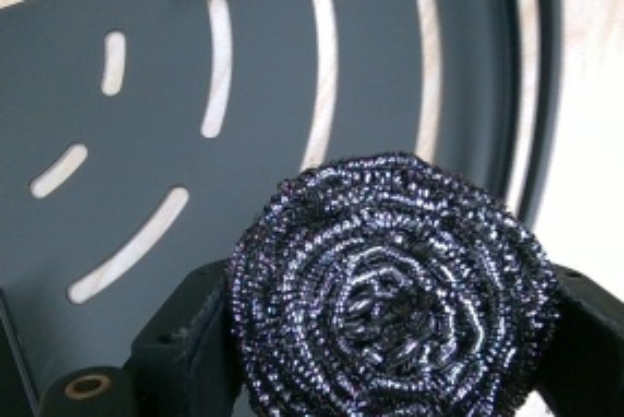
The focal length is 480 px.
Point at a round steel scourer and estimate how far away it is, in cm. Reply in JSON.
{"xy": [393, 284], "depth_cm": 7.7}
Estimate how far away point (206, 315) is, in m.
0.08
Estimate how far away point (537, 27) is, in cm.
18.6
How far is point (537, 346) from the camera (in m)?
0.08
